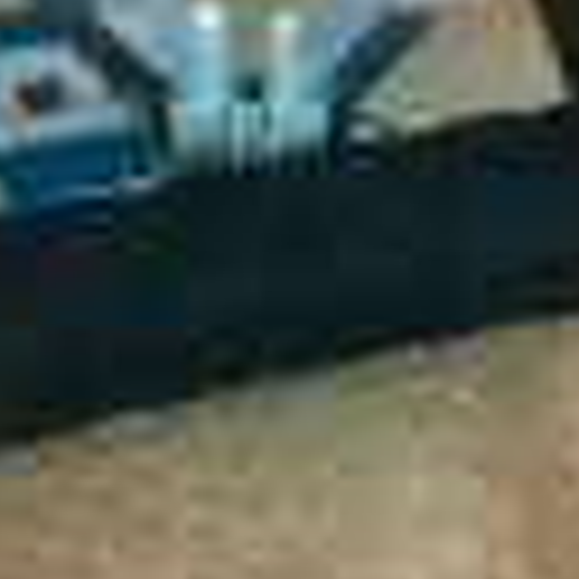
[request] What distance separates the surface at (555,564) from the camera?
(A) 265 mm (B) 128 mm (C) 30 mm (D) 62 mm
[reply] A
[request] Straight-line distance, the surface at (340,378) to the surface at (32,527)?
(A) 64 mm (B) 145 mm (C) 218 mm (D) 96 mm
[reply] D
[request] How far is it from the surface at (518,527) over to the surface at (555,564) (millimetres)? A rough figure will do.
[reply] 13 mm
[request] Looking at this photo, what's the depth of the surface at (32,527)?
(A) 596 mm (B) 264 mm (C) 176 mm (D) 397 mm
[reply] B
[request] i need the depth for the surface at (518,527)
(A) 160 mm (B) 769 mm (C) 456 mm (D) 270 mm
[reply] D
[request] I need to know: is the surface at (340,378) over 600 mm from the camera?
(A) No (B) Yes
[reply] A
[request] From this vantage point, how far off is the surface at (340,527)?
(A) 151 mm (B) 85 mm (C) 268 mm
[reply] C
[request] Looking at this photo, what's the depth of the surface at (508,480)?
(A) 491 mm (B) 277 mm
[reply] B
